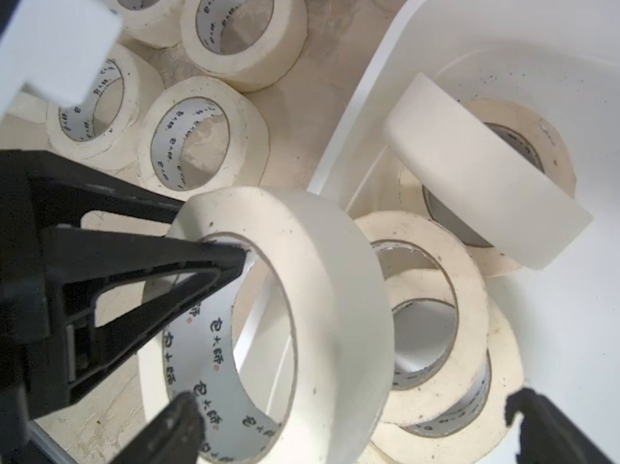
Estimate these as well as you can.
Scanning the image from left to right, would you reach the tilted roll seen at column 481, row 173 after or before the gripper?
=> after
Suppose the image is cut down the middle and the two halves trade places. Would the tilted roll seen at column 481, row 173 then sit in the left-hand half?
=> yes
